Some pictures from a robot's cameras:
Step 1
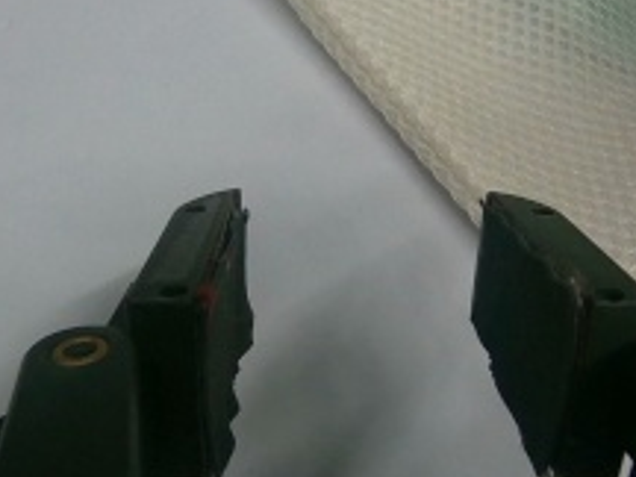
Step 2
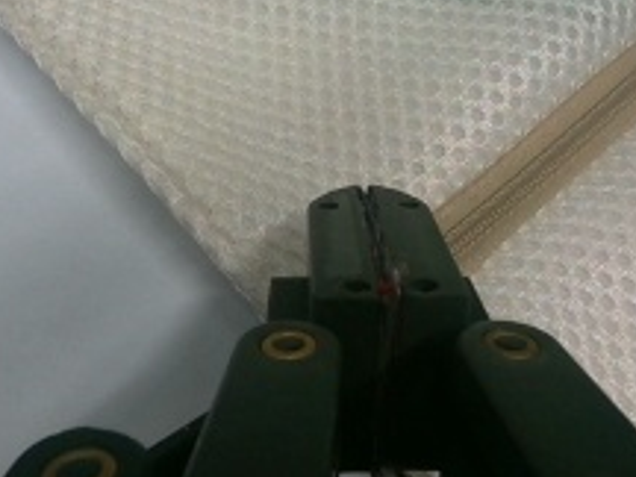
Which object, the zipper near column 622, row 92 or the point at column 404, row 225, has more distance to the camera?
zipper near column 622, row 92
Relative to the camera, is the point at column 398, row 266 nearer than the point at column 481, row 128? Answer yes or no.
Yes.
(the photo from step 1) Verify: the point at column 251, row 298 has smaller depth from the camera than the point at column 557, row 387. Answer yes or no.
No.
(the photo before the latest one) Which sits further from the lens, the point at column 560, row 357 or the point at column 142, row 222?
point at column 142, row 222
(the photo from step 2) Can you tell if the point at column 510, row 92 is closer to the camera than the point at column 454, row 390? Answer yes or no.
No.
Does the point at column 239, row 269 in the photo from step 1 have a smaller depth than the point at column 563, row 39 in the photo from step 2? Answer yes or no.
Yes.
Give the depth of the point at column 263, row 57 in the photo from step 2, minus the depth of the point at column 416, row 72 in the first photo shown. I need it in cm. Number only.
-4.4
